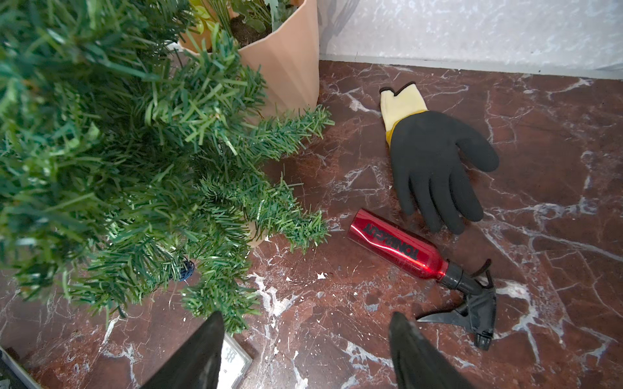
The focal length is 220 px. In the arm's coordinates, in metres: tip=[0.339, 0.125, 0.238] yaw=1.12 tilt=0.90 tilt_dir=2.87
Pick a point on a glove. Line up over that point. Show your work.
Glove: at (425, 135)
Where the gripper would land: (343, 307)
Offset right in the picture ~ 0.139 m
Offset up in the picture ~ 0.220 m
Picture right, in the arm's axes = (cos(yaw), sin(yaw)) = (cos(1.12), sin(1.12)) = (0.436, 0.900)
Picture up, in the arm's axes = (-sin(yaw), cos(yaw)) = (-0.900, 0.436)
Move = offset right * picture right + offset up * picture up = 0.139 * (0.436, 0.900) + 0.220 * (-0.900, 0.436) = (-0.137, 0.221) m
Goal = tip + move = (0.339, 0.125) + (-0.137, 0.221) = (0.202, 0.346) m
Distance to move = sqrt((-0.137)**2 + 0.221**2) = 0.260 m
Lined up to begin with (within 0.02 m)? 0.260 >= 0.02, so no
